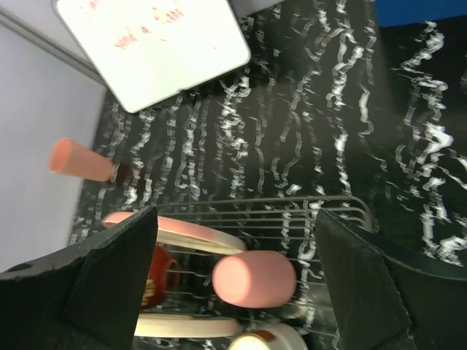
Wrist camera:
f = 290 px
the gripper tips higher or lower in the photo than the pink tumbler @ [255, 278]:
Higher
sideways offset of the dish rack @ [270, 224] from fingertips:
Right: 6 cm
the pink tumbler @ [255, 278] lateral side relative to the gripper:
Right
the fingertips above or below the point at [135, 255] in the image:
Above
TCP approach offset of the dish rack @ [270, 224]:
16 cm
